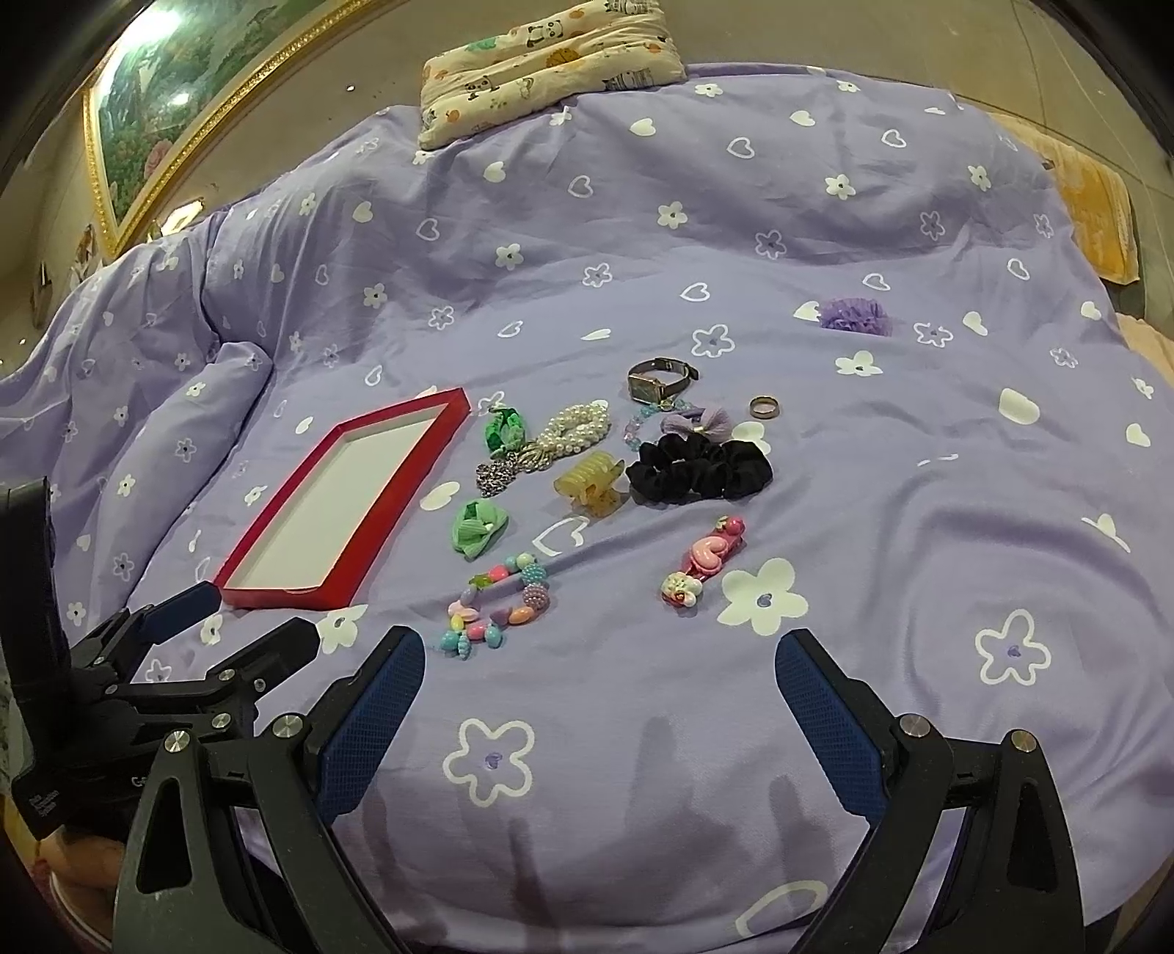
(1) Can you tell me which is farther away, the watch or the lilac bow?
Solution: the watch
(2) Out of the black scrunchie and the purple bedspread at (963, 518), which one is the farther away?
Solution: the black scrunchie
(3) Sanity check: how long is the black scrunchie really, in millimetres? Roughly is fine.
Solution: around 92 millimeters
